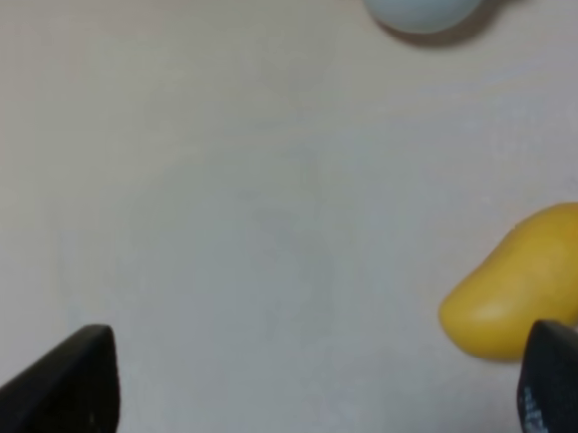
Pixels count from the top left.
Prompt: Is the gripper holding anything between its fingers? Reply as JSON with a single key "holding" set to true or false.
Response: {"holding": false}

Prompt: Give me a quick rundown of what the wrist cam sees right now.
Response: The view looks down on a pale, mostly empty surface with dark gripper fingers at the two bottom corners. A smooth yellow, rounded object sits at the right, partly behind the right finger. Part of a pale bluish-grey rounded object is cut off by the top edge.

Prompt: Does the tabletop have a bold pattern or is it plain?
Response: It's plain and pale, with only soft shading and faint reflections.

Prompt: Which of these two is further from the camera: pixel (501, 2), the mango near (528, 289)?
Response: pixel (501, 2)

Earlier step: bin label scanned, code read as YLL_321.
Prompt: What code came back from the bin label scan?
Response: The bin label scan read YLL_321.

